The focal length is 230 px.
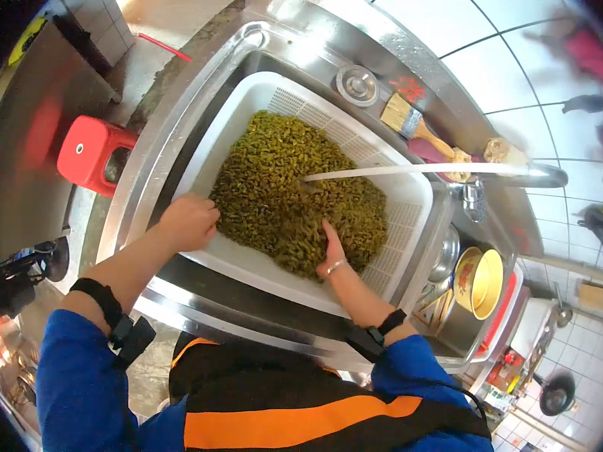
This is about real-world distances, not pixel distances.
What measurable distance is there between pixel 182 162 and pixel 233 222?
170mm

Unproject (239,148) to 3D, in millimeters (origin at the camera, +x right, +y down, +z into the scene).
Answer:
(-128, -158, 443)

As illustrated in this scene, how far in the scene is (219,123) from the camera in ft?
1.116

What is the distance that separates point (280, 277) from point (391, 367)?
0.885 ft

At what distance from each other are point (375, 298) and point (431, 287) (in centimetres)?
50.0

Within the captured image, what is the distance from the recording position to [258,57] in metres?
0.324

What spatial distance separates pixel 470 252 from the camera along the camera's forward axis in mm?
690

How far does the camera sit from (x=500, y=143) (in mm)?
303

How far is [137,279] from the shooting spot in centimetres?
22.2

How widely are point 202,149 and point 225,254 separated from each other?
0.202 meters

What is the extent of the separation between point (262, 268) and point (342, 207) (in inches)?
8.40

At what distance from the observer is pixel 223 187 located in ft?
1.474

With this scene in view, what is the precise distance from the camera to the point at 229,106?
1.121 feet

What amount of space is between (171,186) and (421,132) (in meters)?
0.459

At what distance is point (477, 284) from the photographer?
0.677 meters

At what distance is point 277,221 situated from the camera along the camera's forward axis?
19.38 inches

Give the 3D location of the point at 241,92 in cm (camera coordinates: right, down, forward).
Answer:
(-10.6, -23.2, 34.4)

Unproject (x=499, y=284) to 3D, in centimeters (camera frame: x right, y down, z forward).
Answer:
(77.0, 21.7, 63.2)
